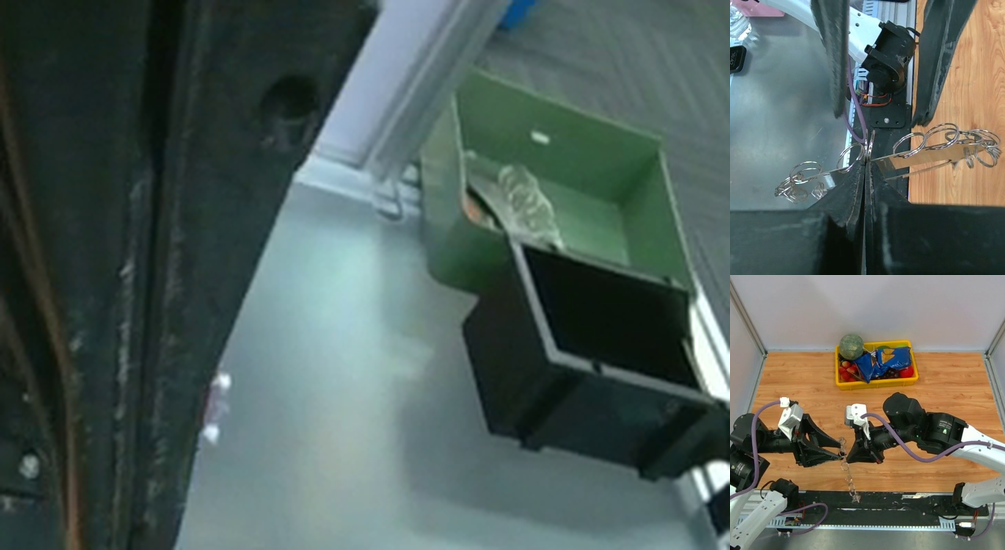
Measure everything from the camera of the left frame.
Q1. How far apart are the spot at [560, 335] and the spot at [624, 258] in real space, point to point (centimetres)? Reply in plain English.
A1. A string stretched from the spot at [560, 335] to the spot at [624, 258] would measure 17.2 centimetres.

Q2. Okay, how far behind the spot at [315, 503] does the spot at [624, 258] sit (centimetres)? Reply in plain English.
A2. Behind the spot at [315, 503], at a greater camera distance, sits the spot at [624, 258], by 34.5 centimetres.

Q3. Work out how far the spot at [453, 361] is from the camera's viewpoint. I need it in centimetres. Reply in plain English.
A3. In this image, the depth of the spot at [453, 361] is roughly 83.7 centimetres.

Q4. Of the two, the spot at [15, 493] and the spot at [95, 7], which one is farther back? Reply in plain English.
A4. Between the spot at [15, 493] and the spot at [95, 7], the one lying at greater depth is the spot at [15, 493].

